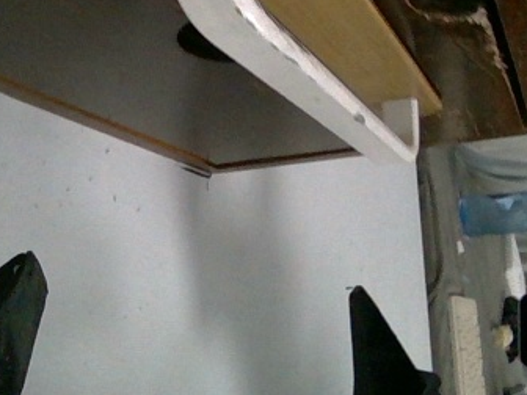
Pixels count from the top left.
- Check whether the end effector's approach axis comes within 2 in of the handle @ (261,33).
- Yes.
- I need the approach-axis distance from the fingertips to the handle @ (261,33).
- 4.9 cm forward.
